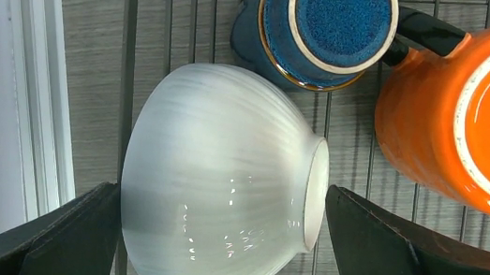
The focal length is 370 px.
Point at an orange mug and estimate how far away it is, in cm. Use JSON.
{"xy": [453, 106], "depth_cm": 14.5}
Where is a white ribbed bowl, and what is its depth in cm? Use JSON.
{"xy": [225, 178], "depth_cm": 14.1}
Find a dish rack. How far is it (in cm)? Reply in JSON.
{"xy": [406, 197], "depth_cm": 25.5}
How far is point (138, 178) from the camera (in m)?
0.145
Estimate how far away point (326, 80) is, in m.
0.165
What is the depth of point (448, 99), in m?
0.146
